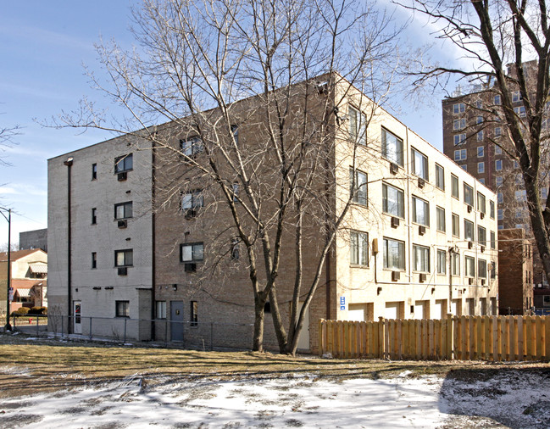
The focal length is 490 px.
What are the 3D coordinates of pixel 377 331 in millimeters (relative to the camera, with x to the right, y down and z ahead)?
(3378, 3867, 16047)

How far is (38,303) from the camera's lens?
5672cm

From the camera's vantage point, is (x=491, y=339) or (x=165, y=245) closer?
(x=491, y=339)

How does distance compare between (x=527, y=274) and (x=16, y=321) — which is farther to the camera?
(x=527, y=274)

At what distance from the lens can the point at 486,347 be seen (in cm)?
1362

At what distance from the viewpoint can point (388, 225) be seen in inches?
931

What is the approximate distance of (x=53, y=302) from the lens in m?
30.8

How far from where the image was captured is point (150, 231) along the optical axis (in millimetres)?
26047

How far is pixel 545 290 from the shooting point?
2611 inches

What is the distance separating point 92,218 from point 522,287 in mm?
40617

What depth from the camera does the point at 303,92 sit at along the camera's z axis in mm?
14680

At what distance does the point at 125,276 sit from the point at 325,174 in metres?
15.8

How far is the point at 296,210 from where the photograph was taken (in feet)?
54.6

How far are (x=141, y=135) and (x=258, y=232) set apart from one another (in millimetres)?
4139

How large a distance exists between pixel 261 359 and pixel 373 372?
10.2 feet

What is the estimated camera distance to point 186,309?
2403 cm

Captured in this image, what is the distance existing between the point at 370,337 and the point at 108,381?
30.4 feet

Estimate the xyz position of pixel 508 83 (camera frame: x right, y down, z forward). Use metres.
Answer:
(6.23, -3.50, 13.02)

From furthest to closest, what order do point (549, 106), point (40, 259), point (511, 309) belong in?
point (40, 259) → point (511, 309) → point (549, 106)

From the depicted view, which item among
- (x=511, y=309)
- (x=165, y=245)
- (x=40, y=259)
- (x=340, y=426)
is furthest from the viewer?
(x=40, y=259)

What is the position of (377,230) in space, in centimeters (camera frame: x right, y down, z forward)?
(472, 72, 2241)

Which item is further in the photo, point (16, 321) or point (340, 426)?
point (16, 321)

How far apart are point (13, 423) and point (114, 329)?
19.9m
